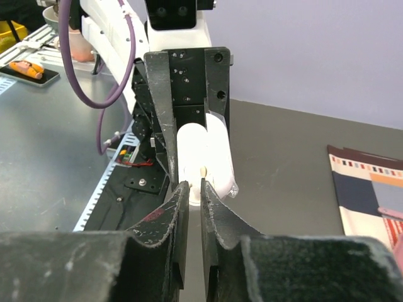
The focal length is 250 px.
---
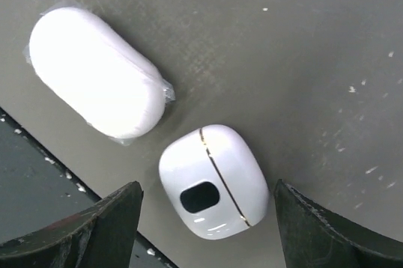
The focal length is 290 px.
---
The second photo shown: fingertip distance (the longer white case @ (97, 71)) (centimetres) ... 7.5
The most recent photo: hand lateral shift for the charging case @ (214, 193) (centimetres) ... right 0.3
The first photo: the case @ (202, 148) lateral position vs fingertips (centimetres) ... right 0.5
